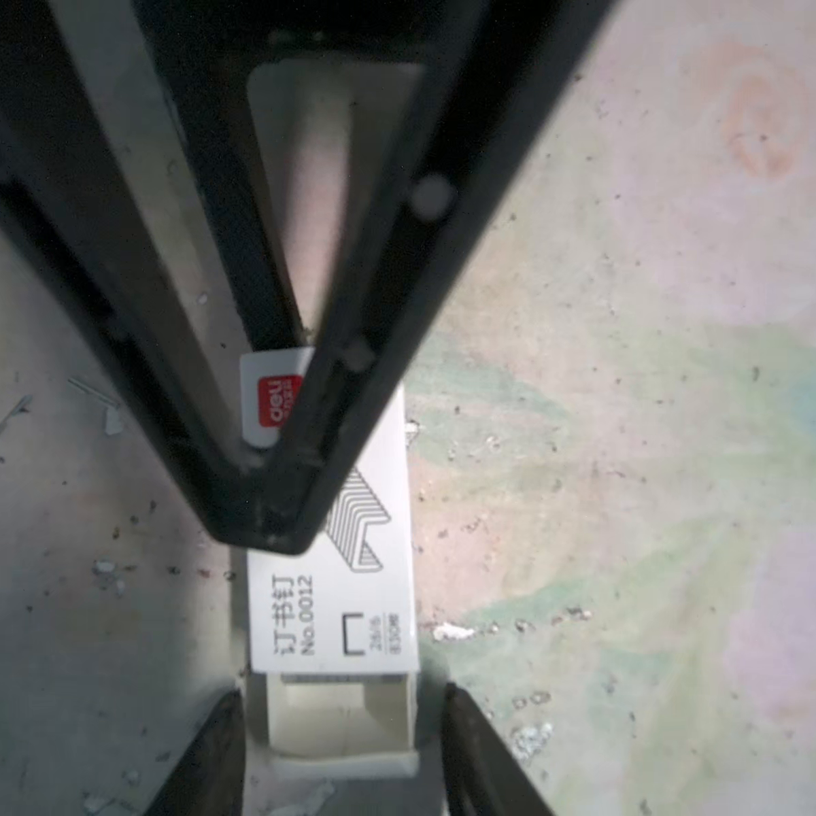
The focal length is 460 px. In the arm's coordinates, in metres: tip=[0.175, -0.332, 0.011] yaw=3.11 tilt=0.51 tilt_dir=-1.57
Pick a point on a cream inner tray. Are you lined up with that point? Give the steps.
Cream inner tray: at (336, 728)
Going straight down, the gripper lands at: (339, 709)
Offset right in the picture ≈ 0.000 m
Offset up in the picture ≈ 0.004 m
Picture right, in the arm's axes = (cos(yaw), sin(yaw)) = (cos(3.11), sin(3.11)) = (-1.000, 0.032)
Picture up, in the arm's axes = (-sin(yaw), cos(yaw)) = (-0.032, -1.000)
Move = offset right × picture right + offset up × picture up = 0.000 × (-1.000, 0.032) + 0.004 × (-0.032, -1.000) = (0.000, -0.004) m
New position = tip + move = (0.175, -0.332) + (0.000, -0.004) = (0.175, -0.336) m
Distance to move = √(0.000² + (-0.004)²) = 0.004 m
Lined up (within 0.02 m)? 0.004 < 0.02, so yes
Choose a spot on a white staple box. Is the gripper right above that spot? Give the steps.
White staple box: at (336, 600)
Going straight down, the gripper lands at: (339, 709)
Offset right in the picture ≈ 0.000 m
Offset up in the picture ≈ 0.025 m
Picture right, in the arm's axes = (cos(yaw), sin(yaw)) = (cos(3.11), sin(3.11)) = (-1.000, 0.032)
Picture up, in the arm's axes = (-sin(yaw), cos(yaw)) = (-0.032, -1.000)
Move = offset right × picture right + offset up × picture up = 0.000 × (-1.000, 0.032) + 0.025 × (-0.032, -1.000) = (-0.001, -0.025) m
New position = tip + move = (0.175, -0.332) + (-0.001, -0.025) = (0.174, -0.357) m
Distance to move = √((-0.001)² + (-0.025)²) = 0.025 m
Lined up (within 0.02 m)? 0.025 ≥ 0.02, so no
